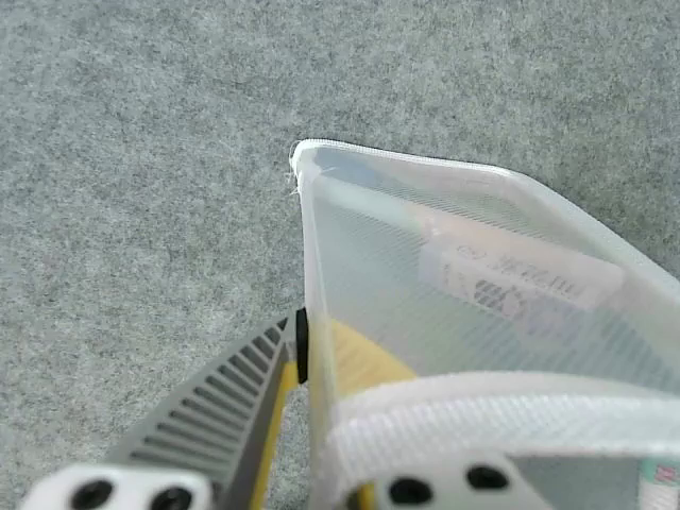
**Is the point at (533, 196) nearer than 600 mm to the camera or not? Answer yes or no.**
yes

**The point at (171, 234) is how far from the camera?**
roughly 253 mm

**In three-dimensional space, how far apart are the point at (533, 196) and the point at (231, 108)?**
roughly 168 mm

